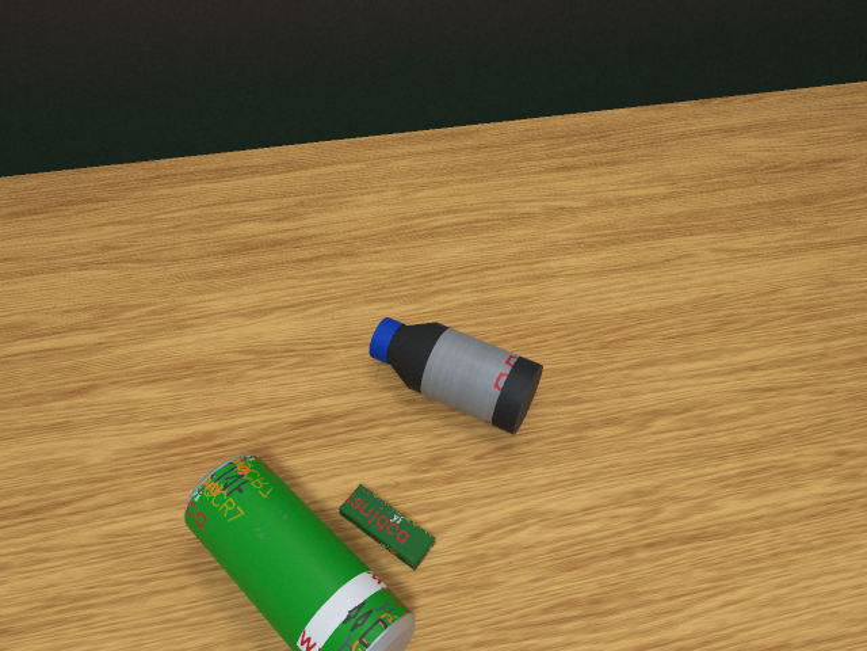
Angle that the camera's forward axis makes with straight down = 40°
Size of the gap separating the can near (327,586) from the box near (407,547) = 1.9 cm
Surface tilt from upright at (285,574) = 72°
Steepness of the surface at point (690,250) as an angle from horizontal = 0°
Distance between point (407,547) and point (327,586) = 6.7 cm
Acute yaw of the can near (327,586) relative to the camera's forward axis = 48°
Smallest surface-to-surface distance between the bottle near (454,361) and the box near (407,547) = 7.1 cm
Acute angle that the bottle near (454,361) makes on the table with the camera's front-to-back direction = 64°
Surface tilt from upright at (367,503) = 90°
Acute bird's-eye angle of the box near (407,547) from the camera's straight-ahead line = 55°
